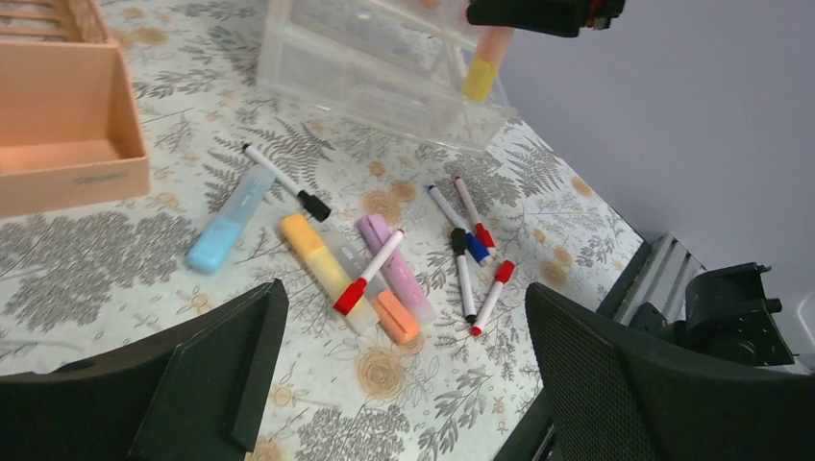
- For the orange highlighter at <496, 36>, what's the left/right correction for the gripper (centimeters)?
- right 6.9 centimetres
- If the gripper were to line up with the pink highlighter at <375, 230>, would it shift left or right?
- left
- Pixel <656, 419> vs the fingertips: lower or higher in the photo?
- lower
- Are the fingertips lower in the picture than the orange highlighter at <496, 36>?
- yes
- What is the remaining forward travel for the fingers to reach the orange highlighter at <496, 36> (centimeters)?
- approx. 23.8 centimetres
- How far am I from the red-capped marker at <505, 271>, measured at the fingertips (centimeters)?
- approx. 30.9 centimetres
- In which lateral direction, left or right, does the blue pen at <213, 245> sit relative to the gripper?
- left
